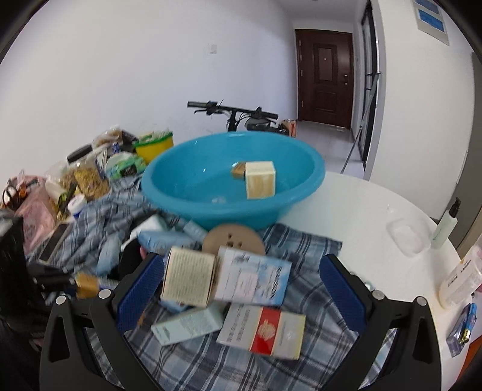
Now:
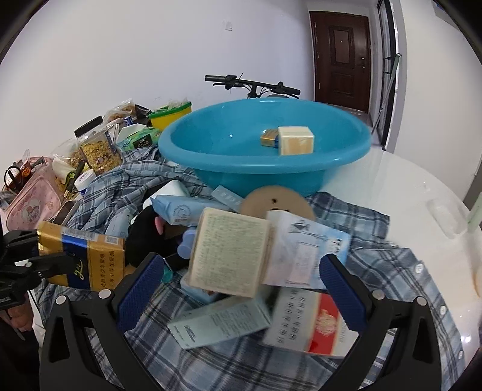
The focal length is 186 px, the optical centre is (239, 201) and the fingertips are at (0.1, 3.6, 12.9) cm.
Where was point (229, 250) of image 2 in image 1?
[187, 275]
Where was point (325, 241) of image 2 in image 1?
[265, 269]
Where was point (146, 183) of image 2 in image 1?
[132, 213]
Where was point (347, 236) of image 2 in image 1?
[287, 264]
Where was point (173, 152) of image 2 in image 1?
[153, 196]
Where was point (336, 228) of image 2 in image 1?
[284, 255]
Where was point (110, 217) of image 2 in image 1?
[103, 242]
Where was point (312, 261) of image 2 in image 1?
[254, 284]
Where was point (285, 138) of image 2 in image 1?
[249, 175]
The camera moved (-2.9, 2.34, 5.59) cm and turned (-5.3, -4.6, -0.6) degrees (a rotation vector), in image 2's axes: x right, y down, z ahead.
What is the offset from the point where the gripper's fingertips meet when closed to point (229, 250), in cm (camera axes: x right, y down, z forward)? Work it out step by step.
In image 1: (187, 275)
Lens distortion: too large to triangulate
Depth ≈ 10.7 cm
Right of the camera = (x − centre x) × depth ÷ focal length = (229 − 239) × 10.7 ÷ 186 = -0.6 cm
Down from the camera = (y − centre y) × depth ÷ focal length = (250 − 201) × 10.7 ÷ 186 = 2.8 cm
From the fingertips = (right, down, depth) − fingertips = (-0.6, 2.8, 10.7) − (0.1, 3.6, 12.9) = (-0.7, -0.8, -2.2) cm
If I closed now, would that point be between the fingertips? maybe
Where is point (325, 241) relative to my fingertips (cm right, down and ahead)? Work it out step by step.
In image 1: (265, 269)
Lens distortion: too large to triangulate
Depth ≈ 14.2 cm
Right of the camera ≈ 7.2 cm
Down from the camera ≈ 3.4 cm
From the fingertips = (right, down, depth) − fingertips = (7.2, 3.4, 14.2) − (0.1, 3.6, 12.9) = (7.1, -0.2, 1.3) cm
If I closed now, would that point be between the fingertips? no
